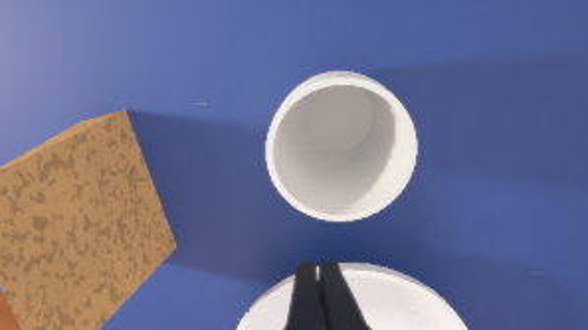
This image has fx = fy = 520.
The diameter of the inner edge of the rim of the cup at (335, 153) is 2 in.
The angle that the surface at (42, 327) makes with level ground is 76°.
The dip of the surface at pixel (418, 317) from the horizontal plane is 35°.
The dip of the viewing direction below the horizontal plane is 72°.
